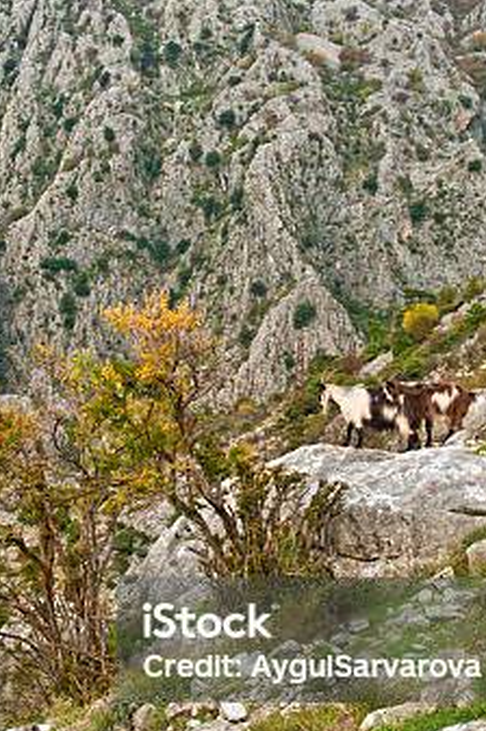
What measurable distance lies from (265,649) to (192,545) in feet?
15.3

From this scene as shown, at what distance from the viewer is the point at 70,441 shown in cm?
1646

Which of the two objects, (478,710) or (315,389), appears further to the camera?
(315,389)

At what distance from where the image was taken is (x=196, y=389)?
15676mm

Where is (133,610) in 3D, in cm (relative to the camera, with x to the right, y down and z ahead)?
(-166, 371, 1422)

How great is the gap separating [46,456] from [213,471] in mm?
2902

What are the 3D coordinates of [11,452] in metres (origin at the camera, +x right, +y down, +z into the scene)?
(-3.84, 1.45, 15.72)

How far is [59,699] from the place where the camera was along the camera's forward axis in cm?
1514

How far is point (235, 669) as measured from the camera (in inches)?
448

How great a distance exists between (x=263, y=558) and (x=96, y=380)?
4.03 m

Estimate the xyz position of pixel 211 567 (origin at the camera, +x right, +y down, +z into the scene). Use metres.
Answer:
(-0.50, 3.22, 15.02)

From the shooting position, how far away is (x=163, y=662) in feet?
39.8

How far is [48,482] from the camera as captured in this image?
1609 cm

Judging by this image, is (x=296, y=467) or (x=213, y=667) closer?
(x=213, y=667)

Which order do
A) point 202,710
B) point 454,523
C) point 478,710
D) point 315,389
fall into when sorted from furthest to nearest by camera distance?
point 315,389 → point 454,523 → point 202,710 → point 478,710

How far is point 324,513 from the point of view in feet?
49.1

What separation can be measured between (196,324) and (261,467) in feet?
9.07

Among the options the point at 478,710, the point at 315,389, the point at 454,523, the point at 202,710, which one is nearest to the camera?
the point at 478,710

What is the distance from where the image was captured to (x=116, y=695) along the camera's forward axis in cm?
1248

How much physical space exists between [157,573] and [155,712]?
5080mm

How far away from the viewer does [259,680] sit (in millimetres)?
11082

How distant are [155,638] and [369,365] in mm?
34549

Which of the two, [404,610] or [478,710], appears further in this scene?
[404,610]
